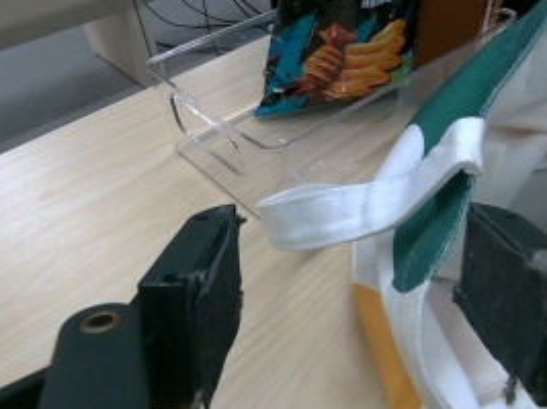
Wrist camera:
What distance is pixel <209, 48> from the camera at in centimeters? 35.9
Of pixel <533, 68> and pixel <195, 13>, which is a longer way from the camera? pixel <195, 13>
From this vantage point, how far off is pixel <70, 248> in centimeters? 31.4
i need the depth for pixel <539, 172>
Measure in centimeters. 30.2
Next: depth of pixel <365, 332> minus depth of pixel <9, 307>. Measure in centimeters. -4.0
